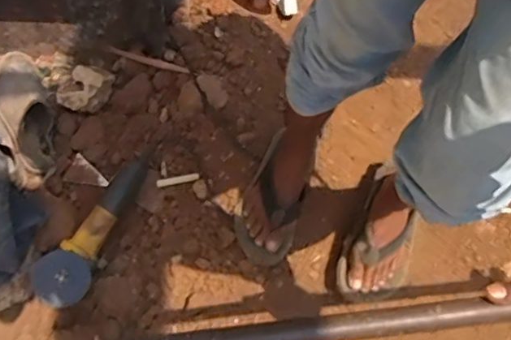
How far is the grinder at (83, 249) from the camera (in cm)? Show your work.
Edges: (148, 160), (31, 289)
Real size ≈ 32.3 cm
Size in pixels = √((148 − 31)² + (289 − 160)²) = 174 px
Focal length ≈ 560 px
Depth = focal length × real size ÷ size in pixels = 560 × 32.3 ÷ 174 = 104.0 cm
